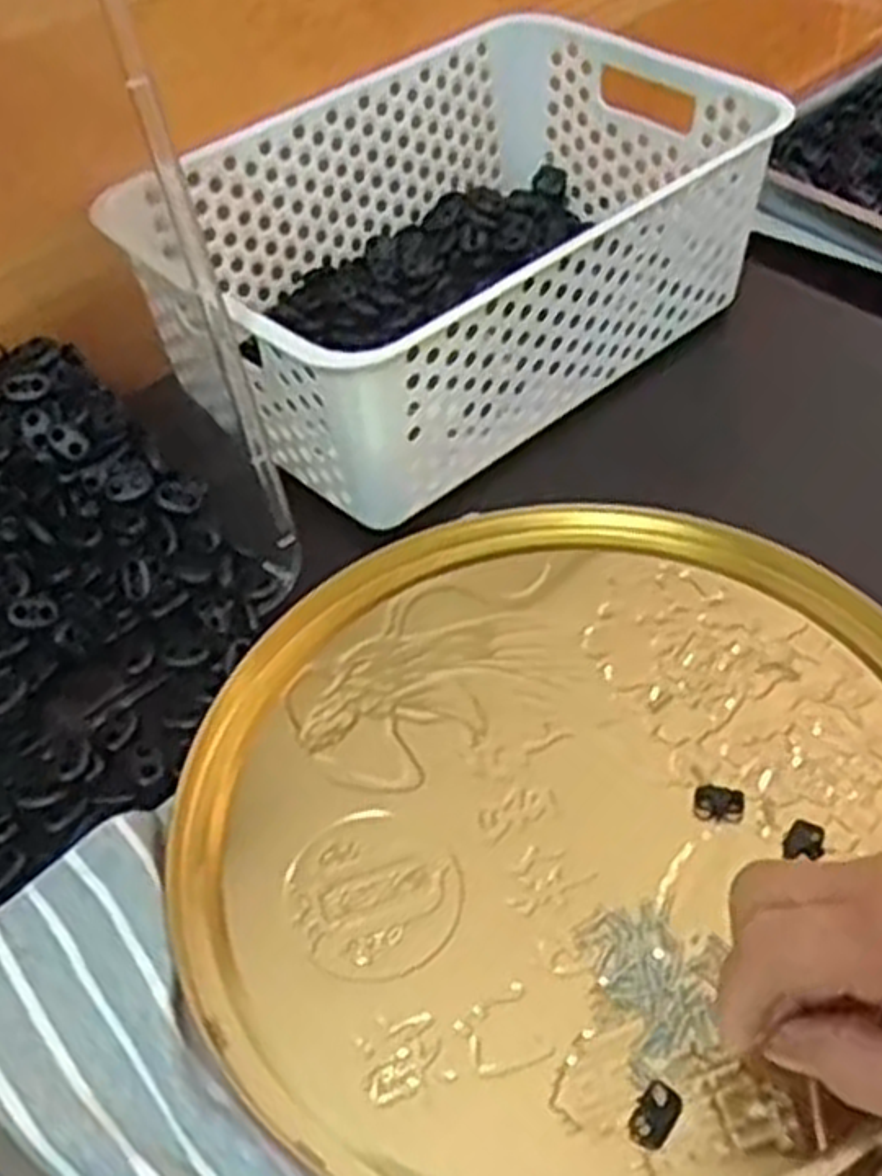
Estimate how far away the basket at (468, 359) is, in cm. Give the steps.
Edges: (270, 456), (794, 107)
Real span ≈ 33.0 cm
Span in the image = √((794 - 270)² + (456 - 107)²) = 630 px
Focal length ≈ 1190 px
Depth = focal length × real span / span in the image = 1190 × 33.0 / 630 = 62.3 cm
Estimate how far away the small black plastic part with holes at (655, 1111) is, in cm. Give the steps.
Edges: (670, 1086), (637, 1145)
Real span ≈ 2.1 cm
Span in the image = √((670 - 637)² + (1145 - 1086)²) = 68 px
Depth = focal length × real span / span in the image = 1190 × 2.1 / 68 = 36.8 cm
